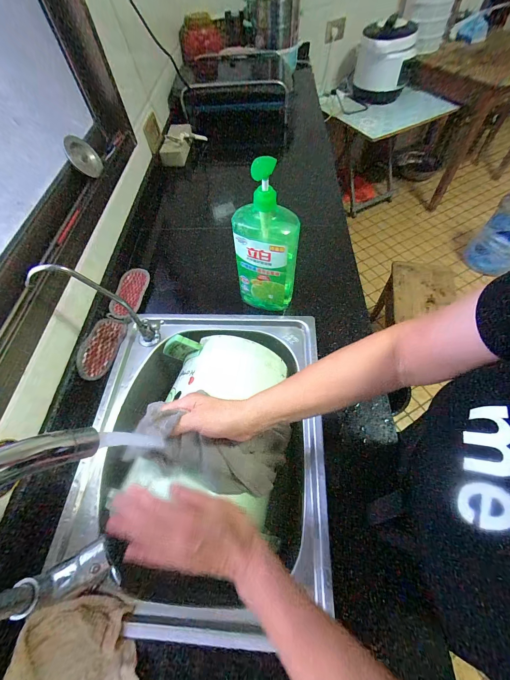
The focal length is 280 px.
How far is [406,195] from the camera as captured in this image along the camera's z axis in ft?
6.048

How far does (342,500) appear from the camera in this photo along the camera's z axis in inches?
14.52

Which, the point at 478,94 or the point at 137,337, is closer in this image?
the point at 137,337

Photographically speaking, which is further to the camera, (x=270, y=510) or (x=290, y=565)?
(x=270, y=510)

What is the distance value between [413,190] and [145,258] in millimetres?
1936

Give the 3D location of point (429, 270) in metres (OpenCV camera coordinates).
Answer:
(0.664, -0.265, 1.054)

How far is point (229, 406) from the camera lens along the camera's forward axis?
319 mm

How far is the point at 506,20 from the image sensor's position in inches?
51.16

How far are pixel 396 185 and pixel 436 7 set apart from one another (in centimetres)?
97.6

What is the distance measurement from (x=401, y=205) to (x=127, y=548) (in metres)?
2.173

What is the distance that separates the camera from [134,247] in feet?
2.269

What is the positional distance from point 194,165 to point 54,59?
0.498 meters

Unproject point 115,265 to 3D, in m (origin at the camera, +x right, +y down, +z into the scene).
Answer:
(-0.330, -0.177, 0.657)

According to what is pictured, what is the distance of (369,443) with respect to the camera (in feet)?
1.275

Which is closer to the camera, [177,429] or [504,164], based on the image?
[177,429]

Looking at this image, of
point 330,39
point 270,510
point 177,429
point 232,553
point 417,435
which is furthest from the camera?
point 330,39

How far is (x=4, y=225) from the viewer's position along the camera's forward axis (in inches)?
17.53

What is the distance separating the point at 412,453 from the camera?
36.7 cm

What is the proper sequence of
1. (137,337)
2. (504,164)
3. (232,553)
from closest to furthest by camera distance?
(232,553), (137,337), (504,164)

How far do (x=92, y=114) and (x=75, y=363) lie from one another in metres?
0.589

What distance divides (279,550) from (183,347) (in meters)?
0.358

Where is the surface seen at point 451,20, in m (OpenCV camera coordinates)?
(0.815, -1.326, 1.151)

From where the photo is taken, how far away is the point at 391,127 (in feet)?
4.276
